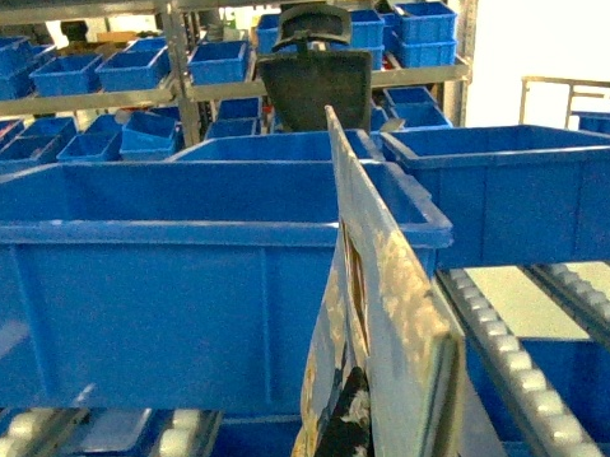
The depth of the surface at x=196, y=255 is thirty-seven centimetres.
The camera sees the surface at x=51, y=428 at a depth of forty-five centimetres.
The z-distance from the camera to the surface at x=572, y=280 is seventy centimetres.
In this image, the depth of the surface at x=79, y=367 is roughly forty centimetres.
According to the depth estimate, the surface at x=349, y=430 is eight centimetres from the camera.
